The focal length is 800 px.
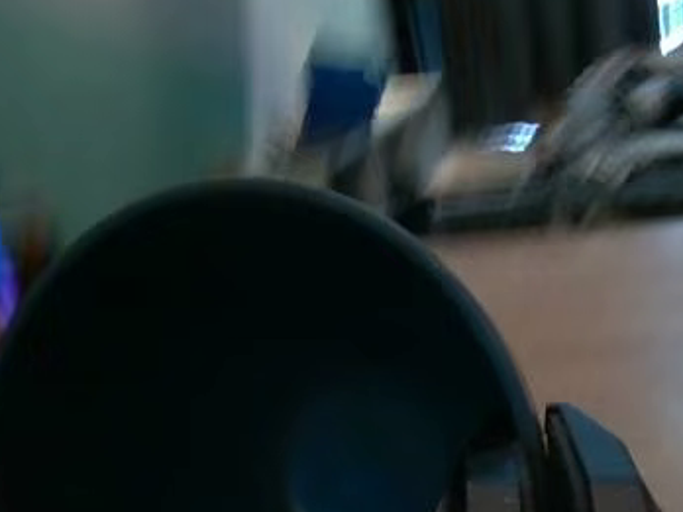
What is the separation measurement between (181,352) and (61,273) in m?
0.03

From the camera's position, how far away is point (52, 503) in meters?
0.13

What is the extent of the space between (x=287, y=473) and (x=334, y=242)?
0.179 feet

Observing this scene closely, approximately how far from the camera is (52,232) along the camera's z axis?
2.471ft

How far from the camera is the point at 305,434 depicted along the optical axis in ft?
0.50

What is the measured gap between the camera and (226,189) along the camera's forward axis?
4.52 inches

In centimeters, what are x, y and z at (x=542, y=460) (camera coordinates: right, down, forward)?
(2.4, 2.5, 9.3)

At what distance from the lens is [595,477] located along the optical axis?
8.2cm

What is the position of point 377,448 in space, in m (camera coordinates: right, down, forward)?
(0.007, 0.036, 0.148)

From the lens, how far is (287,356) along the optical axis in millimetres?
147

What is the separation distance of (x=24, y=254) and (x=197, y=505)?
626mm

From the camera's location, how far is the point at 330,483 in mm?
151

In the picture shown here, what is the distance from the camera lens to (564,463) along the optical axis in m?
0.09

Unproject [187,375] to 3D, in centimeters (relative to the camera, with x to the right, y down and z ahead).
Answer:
(-2.7, 2.1, 14.4)

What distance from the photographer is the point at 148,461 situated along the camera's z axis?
14.4cm
